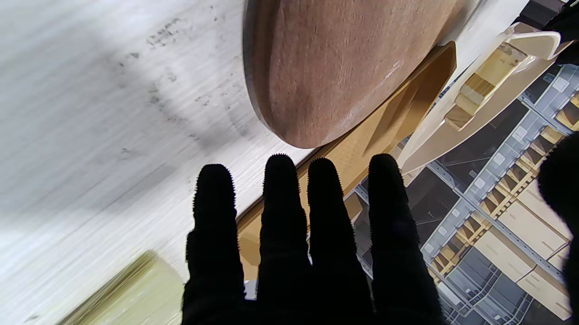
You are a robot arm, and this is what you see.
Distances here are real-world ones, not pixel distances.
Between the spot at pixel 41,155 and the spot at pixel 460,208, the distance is 64.6 cm.
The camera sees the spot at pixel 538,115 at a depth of 54.0 cm.
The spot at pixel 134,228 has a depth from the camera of 12.9 cm.
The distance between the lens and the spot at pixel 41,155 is 7.7 cm.
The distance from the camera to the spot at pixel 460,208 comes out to 53.6 cm.
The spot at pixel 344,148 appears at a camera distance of 28.7 cm.
